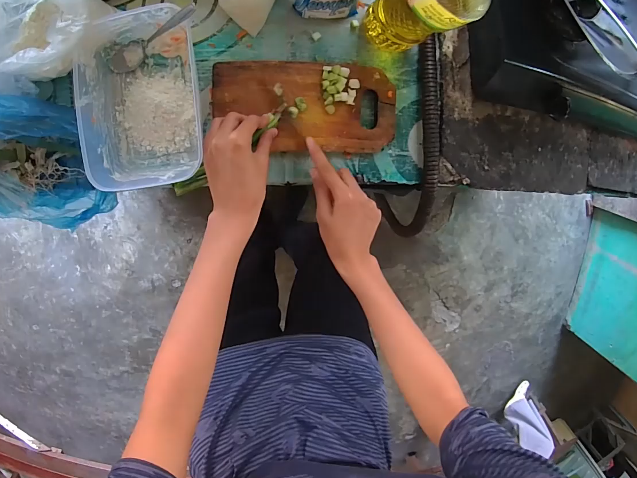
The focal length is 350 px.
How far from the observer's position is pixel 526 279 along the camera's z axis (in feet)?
5.941

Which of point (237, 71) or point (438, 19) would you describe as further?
point (237, 71)

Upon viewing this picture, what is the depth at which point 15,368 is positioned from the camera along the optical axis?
1.353 metres

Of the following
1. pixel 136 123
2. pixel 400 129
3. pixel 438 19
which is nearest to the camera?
pixel 438 19

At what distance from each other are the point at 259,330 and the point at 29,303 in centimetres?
137.1

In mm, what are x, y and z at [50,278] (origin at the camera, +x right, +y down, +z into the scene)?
(-1159, 188, 1205)

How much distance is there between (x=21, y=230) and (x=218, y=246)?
4.564 ft

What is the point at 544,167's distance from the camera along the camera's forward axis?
0.540 metres

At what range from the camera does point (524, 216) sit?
5.348ft

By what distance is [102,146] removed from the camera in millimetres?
350

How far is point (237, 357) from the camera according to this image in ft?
1.682

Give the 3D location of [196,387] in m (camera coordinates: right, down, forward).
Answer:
(-0.112, 0.143, 0.301)

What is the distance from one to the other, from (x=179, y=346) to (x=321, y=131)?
0.299 metres

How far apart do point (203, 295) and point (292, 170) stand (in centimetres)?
20.7

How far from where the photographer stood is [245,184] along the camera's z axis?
347 millimetres

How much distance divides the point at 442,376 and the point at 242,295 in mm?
440

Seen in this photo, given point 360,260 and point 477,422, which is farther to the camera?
point 360,260

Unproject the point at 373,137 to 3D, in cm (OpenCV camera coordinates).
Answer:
(7.4, -13.2, 44.8)

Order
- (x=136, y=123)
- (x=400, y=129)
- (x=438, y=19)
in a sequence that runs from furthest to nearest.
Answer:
(x=400, y=129) → (x=136, y=123) → (x=438, y=19)

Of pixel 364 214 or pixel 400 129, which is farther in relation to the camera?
pixel 400 129

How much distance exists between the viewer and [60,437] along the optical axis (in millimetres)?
1501

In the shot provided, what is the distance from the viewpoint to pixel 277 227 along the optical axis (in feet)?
4.048

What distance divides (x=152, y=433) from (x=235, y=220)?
0.720ft
